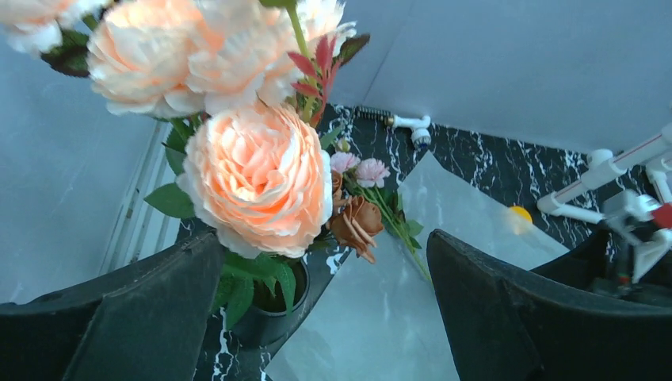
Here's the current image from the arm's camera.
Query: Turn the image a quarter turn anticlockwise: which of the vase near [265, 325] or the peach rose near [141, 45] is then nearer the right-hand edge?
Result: The vase
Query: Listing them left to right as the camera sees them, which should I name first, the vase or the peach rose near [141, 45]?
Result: The peach rose
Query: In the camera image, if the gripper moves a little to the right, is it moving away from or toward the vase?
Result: Away from
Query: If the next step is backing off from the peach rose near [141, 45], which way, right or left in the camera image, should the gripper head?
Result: Right
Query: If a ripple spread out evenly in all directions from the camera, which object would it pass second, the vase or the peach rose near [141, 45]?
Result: The vase
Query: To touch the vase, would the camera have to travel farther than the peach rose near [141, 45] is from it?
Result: Yes
